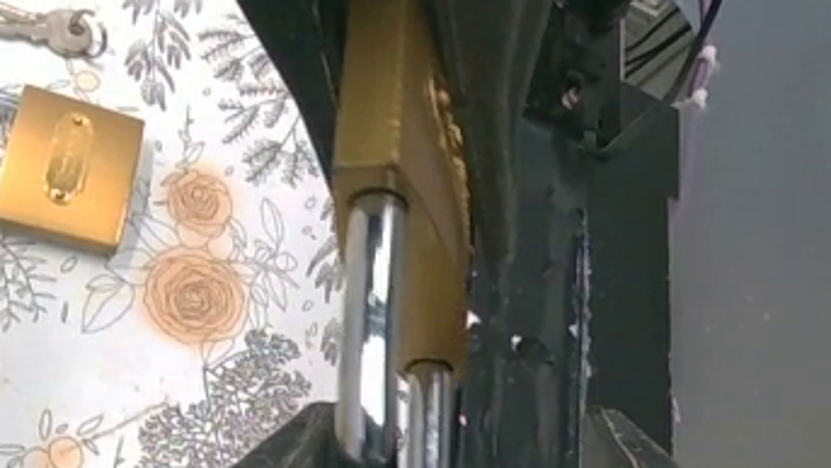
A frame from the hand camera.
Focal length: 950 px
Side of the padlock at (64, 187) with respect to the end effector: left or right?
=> left
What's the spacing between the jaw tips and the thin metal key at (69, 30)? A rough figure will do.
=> 31cm
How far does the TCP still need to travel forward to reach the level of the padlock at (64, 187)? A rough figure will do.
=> 17cm
